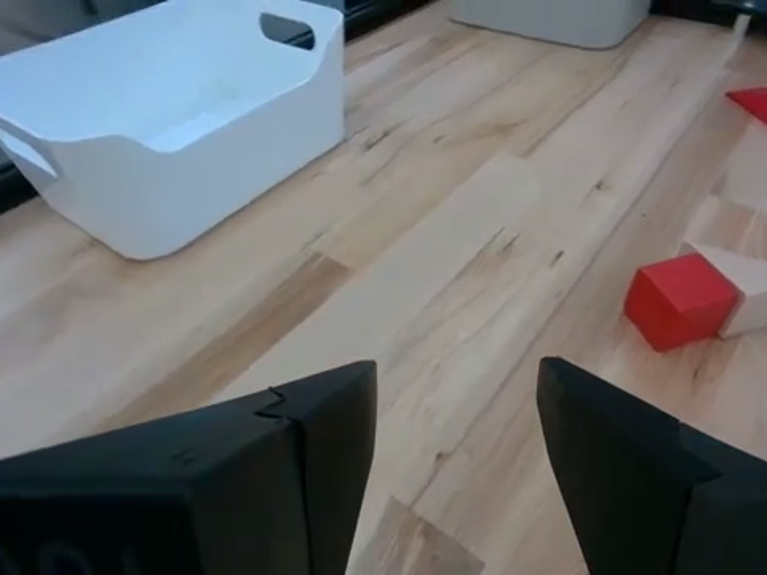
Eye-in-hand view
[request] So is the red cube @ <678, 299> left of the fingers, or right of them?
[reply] Right
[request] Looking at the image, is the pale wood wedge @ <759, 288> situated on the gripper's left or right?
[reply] Right
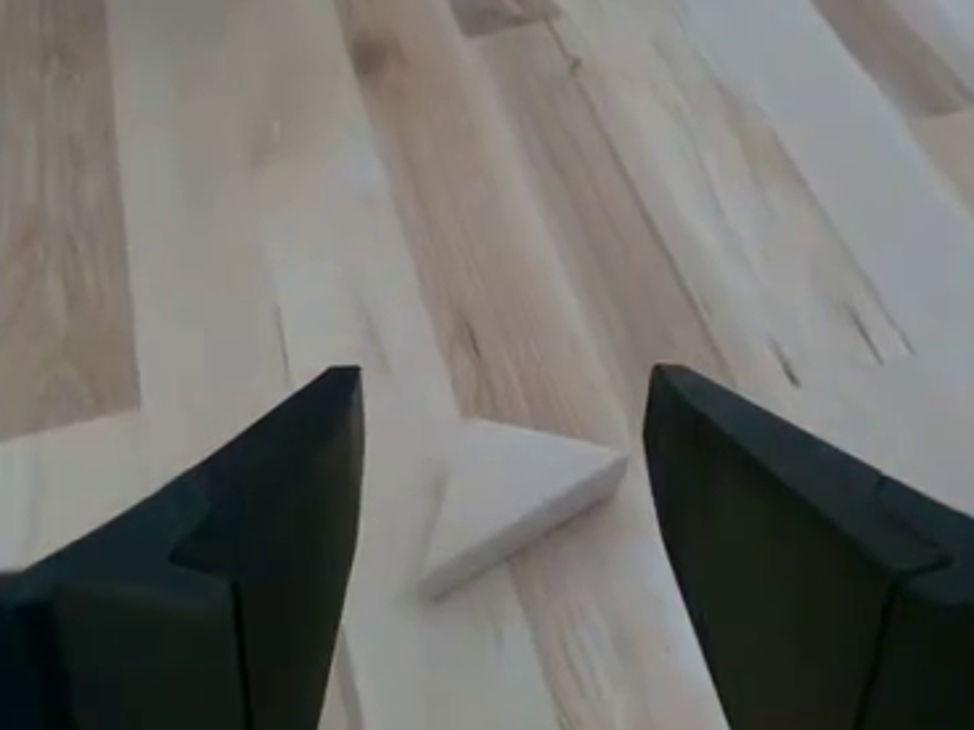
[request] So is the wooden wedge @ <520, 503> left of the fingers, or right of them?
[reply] Right
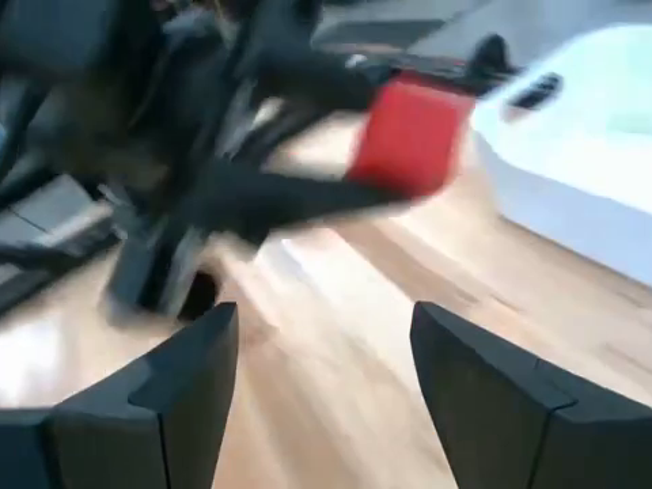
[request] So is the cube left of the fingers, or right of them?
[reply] Right
